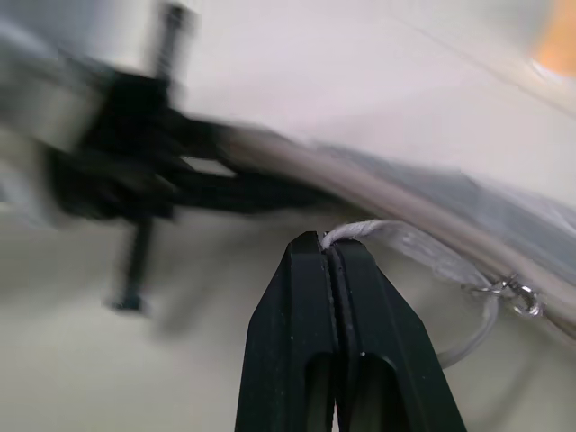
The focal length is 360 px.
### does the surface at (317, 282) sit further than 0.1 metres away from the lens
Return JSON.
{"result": false}

